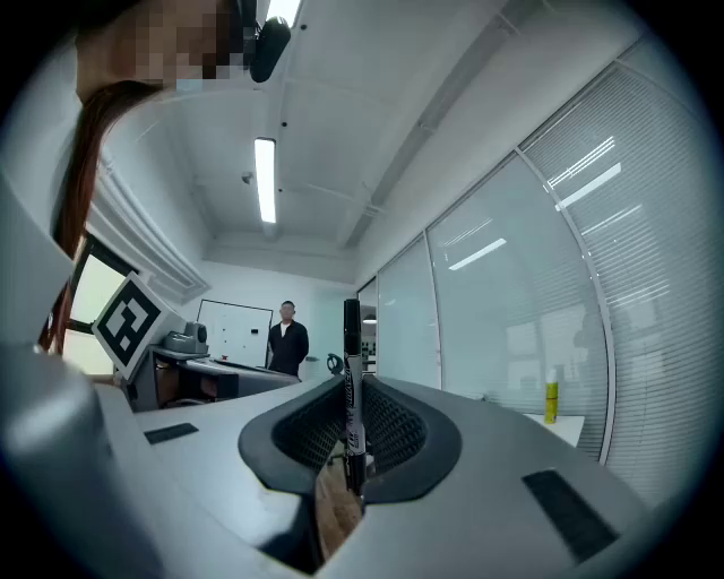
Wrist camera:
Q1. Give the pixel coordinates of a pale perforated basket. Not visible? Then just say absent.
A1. absent

Q2. Figure out whether the black marker or the spot at pixel (329, 172) is nearer the camera. Not visible? Then just say absent.
A2. The black marker.

